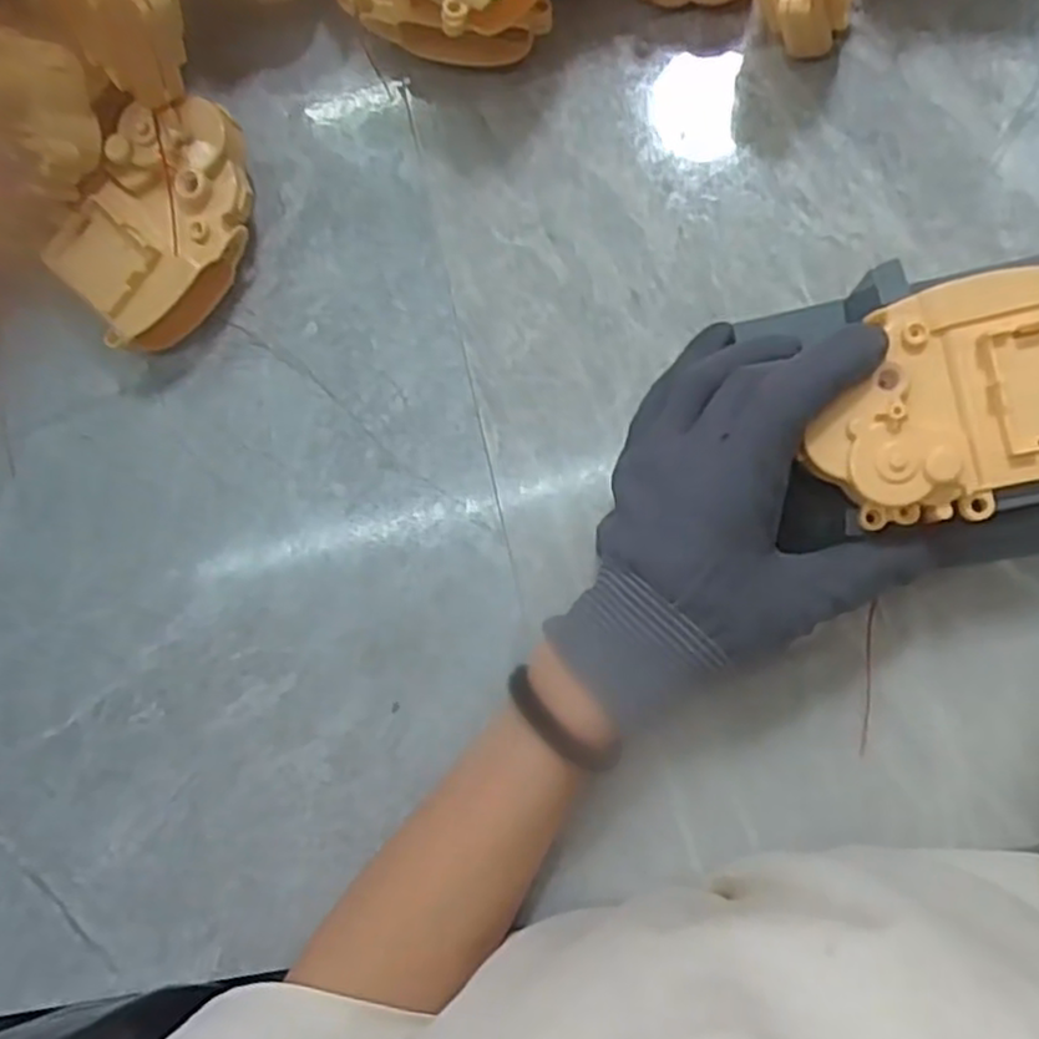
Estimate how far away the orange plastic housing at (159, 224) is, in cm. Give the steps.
Endpoints: (231, 119), (106, 343)
Real span ≈ 11.1 cm
Span in pixels = √((231 − 106)² + (343 − 119)²) = 257 px
Focal length ≈ 830 px
Depth = focal length × real span ÷ span in pixels = 830 × 11.1 ÷ 257 = 35.8 cm
